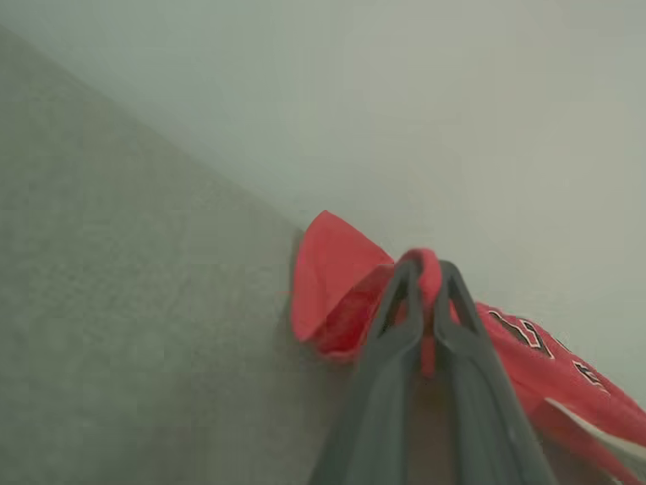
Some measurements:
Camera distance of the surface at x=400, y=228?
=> About 46.8 cm.
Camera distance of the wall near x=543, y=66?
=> About 35.2 cm.
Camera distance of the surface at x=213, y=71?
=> About 39.5 cm.
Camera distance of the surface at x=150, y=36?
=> About 38.6 cm.
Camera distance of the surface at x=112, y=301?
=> About 15.9 cm.
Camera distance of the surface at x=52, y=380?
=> About 12.8 cm.
